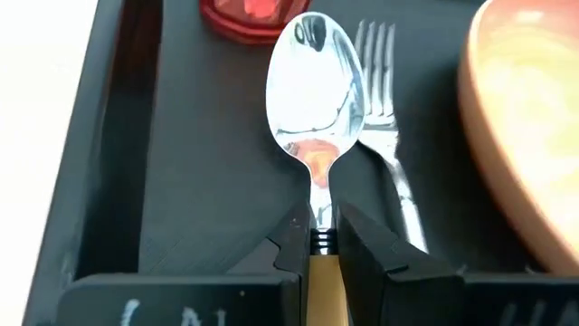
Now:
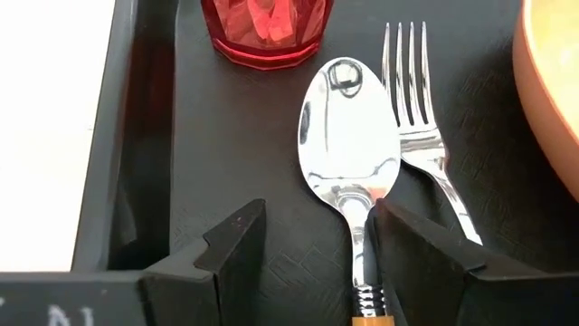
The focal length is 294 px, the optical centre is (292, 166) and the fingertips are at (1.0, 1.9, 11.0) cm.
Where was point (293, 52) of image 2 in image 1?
[274, 30]
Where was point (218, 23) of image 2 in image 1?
out of view
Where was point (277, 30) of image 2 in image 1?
[261, 7]
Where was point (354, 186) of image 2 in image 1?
[317, 141]
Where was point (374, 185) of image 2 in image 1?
[336, 141]
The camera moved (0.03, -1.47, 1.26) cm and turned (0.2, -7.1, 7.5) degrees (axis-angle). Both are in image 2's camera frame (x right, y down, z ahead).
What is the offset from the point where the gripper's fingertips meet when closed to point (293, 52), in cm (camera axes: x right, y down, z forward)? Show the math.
In image 1: (274, 30)
Lens distortion: small, but the parallax is too slight for a reliable depth
Estimated depth ≈ 14.4 cm
Right of the camera = (x - centre x) · depth / focal length = (293 - 292) · 14.4 / 294 = 0.0 cm
Down from the camera = (y - centre y) · depth / focal length = (52 - 166) · 14.4 / 294 = -5.6 cm
Offset = (right, down, depth) - fingertips = (0.0, -5.6, 14.4) - (1.0, 1.9, 11.0) = (-1.0, -7.5, 3.4) cm
Is that point where the fingertips would close? no
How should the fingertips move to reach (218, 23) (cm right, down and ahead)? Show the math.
In image 1: out of view, so can't triangulate
Estimated depth ≈ 13.4 cm
Right of the camera = (x - centre x) · depth / focal length = (218 - 292) · 13.4 / 294 = -3.4 cm
Down from the camera = (y - centre y) · depth / focal length = (23 - 166) · 13.4 / 294 = -6.5 cm
Offset = (right, down, depth) - fingertips = (-3.4, -6.5, 13.4) - (1.0, 1.9, 11.0) = (-4.4, -8.4, 2.4) cm
Is that point where the fingertips would close? no
